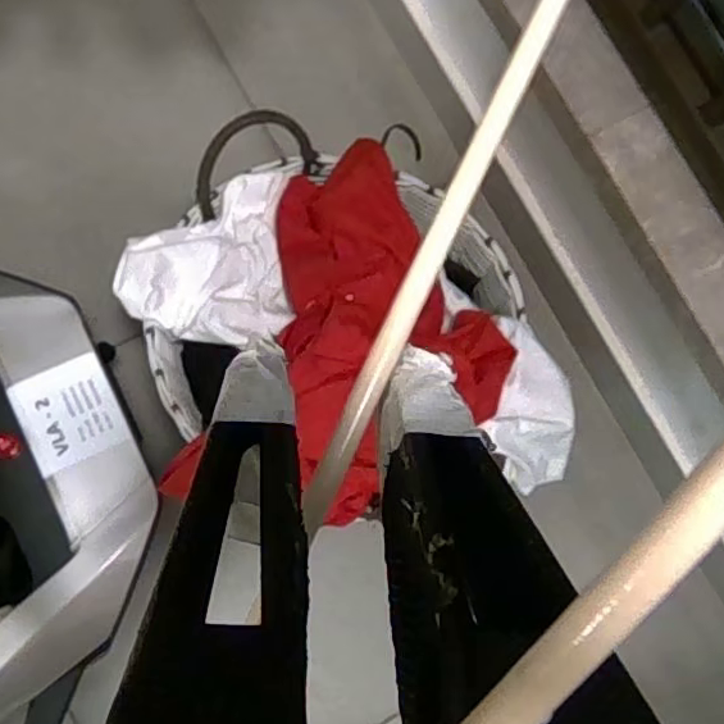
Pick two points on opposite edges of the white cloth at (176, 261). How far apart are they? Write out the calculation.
True size ~ 14.9 cm
Endpoints: (120, 264), (277, 258)
Apparent size = sqrt((277 - 120)**2 + (264 - 258)**2) = 157 px
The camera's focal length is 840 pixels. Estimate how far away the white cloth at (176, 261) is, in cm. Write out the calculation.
Depth = focal length * true size / apparent size = 840 * 14.9 / 157 = 79.7 cm
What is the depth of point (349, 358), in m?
0.726
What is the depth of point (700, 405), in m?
1.002
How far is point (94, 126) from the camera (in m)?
1.166
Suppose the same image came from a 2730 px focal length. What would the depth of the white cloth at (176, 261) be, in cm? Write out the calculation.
Depth = focal length * true size / apparent size = 2730 * 14.9 / 157 = 259.1 cm
